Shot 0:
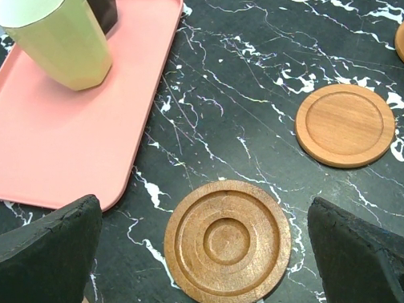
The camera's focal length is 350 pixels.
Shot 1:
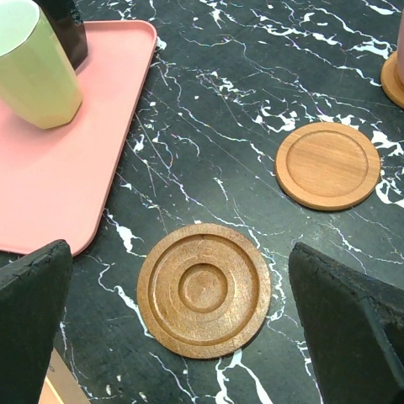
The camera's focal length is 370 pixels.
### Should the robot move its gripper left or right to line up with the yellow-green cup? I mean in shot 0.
Left.

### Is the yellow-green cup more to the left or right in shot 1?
Left.

